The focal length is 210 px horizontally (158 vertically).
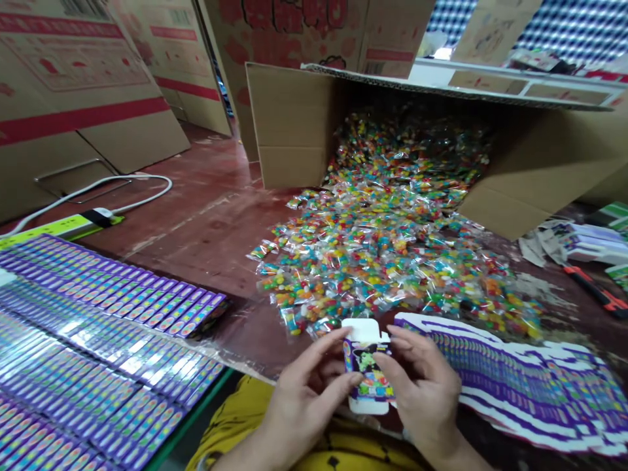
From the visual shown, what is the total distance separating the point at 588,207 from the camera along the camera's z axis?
0.604m

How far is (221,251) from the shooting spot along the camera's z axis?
47.4cm

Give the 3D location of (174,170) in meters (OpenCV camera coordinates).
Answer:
(-0.454, -0.286, 0.729)

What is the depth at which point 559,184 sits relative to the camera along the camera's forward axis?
33.6cm

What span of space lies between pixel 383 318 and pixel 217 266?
34.4 centimetres

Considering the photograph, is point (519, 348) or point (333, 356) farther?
point (519, 348)

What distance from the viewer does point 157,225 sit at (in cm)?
53.8

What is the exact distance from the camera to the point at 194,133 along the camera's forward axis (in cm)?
97.8

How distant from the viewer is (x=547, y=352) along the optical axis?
30.4cm

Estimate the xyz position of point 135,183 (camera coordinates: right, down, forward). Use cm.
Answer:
(-51.7, -20.6, 66.3)

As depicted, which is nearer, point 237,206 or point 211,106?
point 237,206

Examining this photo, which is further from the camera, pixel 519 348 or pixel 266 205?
pixel 266 205

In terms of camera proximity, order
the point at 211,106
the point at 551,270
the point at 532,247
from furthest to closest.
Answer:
1. the point at 211,106
2. the point at 532,247
3. the point at 551,270

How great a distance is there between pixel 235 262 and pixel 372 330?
0.321 metres

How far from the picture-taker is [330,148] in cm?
54.4

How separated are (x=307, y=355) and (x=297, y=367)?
17 millimetres

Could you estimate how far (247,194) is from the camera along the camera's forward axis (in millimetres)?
636

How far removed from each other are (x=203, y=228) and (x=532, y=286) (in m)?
0.777

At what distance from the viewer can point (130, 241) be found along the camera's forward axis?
0.494 metres

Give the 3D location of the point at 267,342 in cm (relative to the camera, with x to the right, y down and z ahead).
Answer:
(-7.0, 22.3, 33.5)

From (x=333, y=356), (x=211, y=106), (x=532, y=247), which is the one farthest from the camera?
(x=211, y=106)

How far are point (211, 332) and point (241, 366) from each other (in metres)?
0.082

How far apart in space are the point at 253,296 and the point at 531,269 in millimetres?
636
